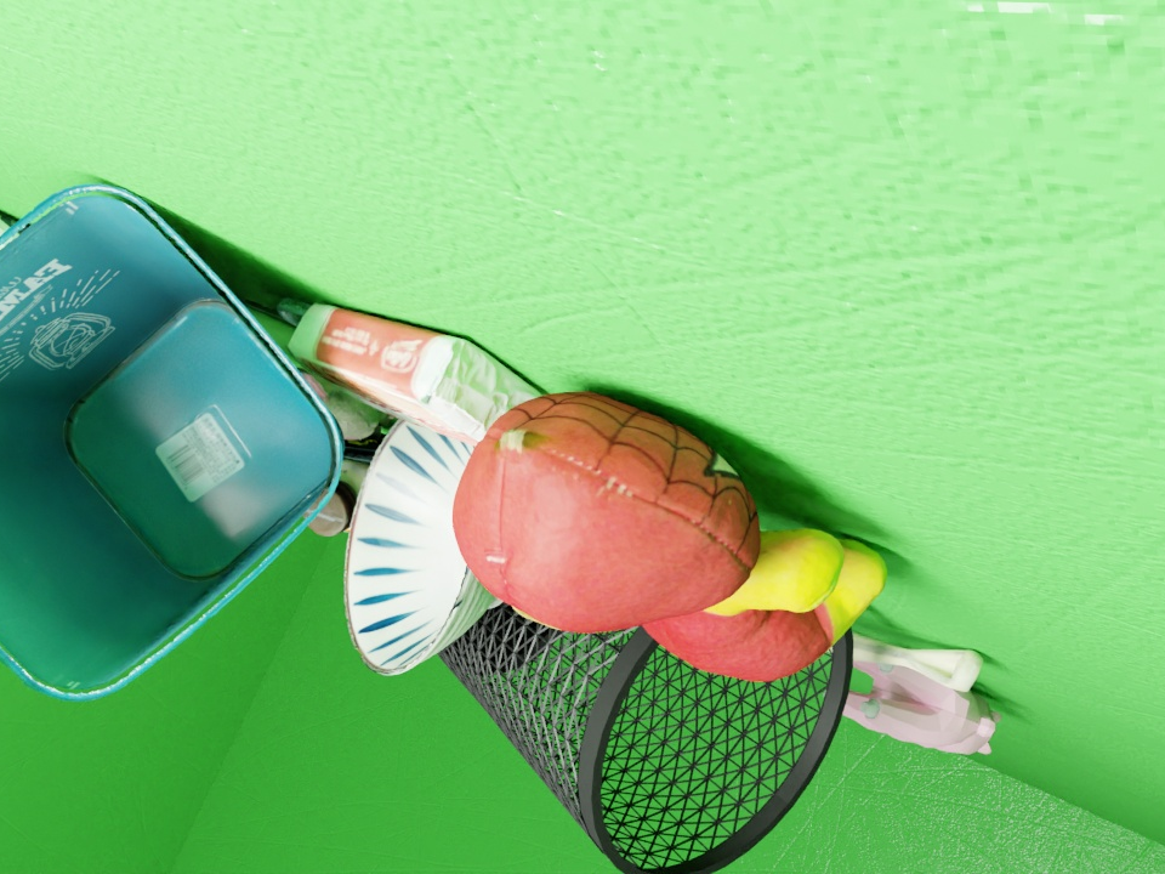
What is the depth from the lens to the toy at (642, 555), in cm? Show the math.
Edge pixels: (470, 456), (840, 640)
Real size parallel to the image plane ≈ 18.2 cm
Size in pixels = √((840 - 470)² + (640 - 456)²) = 413 px
Focal length ≈ 1110 px
Distance = focal length · real size / size in pixels = 1110 · 18.2 / 413 = 48.9 cm
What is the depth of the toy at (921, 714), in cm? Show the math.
Edge pixels: (851, 692), (993, 734)
Real size parallel to the image plane ≈ 12.1 cm
Size in pixels = √((993 - 851)² + (734 - 692)²) = 148 px
Distance = focal length · real size / size in pixels = 1110 · 12.1 / 148 = 90.8 cm
